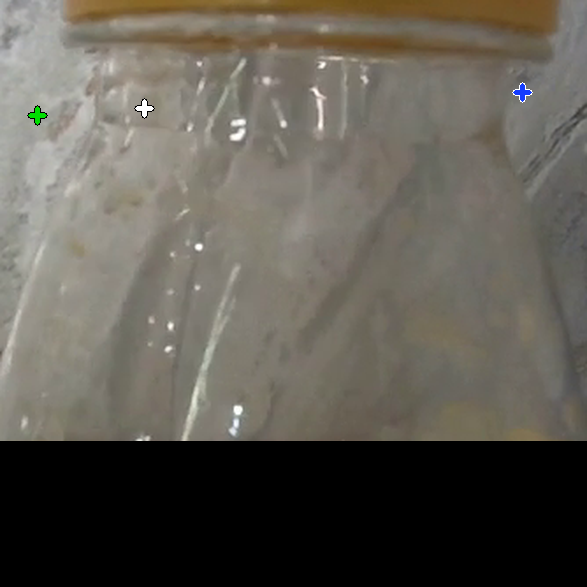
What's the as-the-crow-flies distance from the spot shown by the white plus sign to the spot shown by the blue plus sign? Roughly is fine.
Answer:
around 50 millimetres
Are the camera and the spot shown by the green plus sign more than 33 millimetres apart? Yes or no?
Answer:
yes
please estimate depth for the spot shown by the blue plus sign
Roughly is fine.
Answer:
around 93 millimetres
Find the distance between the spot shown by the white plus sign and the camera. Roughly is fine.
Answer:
around 79 millimetres
